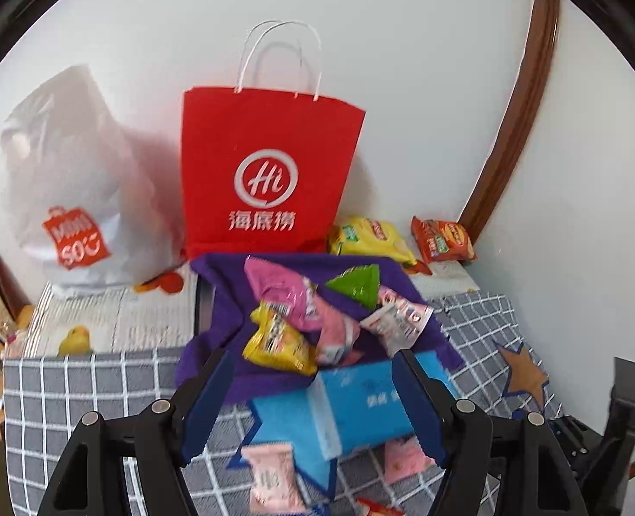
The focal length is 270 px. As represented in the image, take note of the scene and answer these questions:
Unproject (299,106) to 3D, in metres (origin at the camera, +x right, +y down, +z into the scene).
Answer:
(-0.021, -0.186, 0.288)

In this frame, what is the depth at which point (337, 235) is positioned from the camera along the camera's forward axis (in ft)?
1.586

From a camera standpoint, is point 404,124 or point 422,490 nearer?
point 422,490

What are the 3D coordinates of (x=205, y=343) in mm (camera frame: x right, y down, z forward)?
(-127, 95, 272)

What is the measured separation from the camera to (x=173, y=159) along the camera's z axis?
1.211ft

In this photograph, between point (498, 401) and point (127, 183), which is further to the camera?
point (498, 401)

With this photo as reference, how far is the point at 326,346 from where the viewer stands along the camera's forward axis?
286mm

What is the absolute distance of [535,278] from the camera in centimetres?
49.8

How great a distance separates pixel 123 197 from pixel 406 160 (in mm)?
512

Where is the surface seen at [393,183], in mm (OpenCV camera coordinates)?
(165, -165, 550)

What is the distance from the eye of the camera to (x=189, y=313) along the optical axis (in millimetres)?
329

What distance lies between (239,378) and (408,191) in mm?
518

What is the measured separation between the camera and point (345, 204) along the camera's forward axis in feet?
1.797

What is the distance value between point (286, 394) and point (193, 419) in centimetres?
23.0

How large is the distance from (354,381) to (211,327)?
0.182 metres

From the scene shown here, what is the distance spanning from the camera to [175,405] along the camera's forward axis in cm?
6.6

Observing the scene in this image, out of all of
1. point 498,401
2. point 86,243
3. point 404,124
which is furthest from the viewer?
point 404,124

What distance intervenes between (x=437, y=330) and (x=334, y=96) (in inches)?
16.01

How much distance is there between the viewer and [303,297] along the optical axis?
324 millimetres

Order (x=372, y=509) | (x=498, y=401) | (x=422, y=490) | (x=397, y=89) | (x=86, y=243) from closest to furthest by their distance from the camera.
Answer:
(x=372, y=509) < (x=422, y=490) < (x=86, y=243) < (x=498, y=401) < (x=397, y=89)

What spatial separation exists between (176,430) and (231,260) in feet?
1.126

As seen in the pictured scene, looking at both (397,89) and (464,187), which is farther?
(464,187)

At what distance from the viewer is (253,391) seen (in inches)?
9.54
